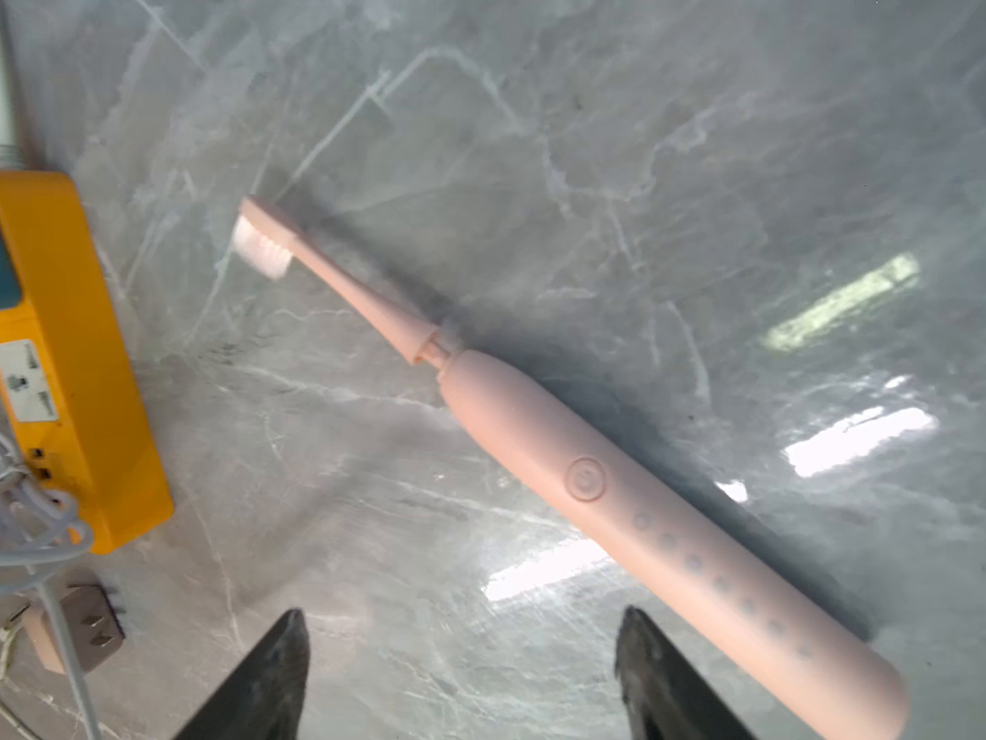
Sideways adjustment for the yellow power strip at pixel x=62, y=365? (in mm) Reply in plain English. With respect to the gripper tips, the lateral displacement of the yellow power strip at pixel x=62, y=365 is 169 millimeters to the left.
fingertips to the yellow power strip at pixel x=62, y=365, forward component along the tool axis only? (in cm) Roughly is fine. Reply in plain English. Moving straight along its axis, the tool tip reaches the level of the yellow power strip at pixel x=62, y=365 after 11 centimeters.
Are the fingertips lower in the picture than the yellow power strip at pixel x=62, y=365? Yes.
